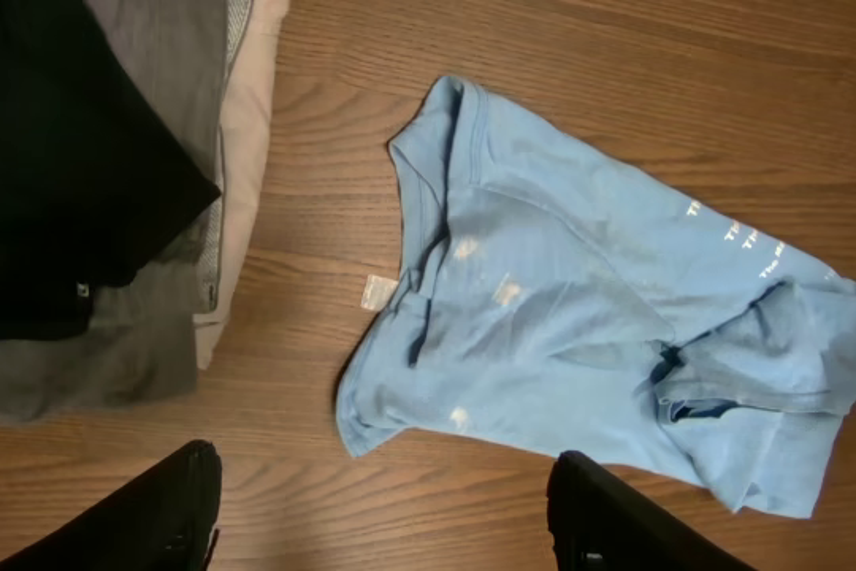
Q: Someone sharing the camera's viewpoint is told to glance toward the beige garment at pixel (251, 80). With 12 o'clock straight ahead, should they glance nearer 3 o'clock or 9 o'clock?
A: 9 o'clock
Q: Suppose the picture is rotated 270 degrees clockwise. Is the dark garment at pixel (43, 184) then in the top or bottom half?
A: bottom
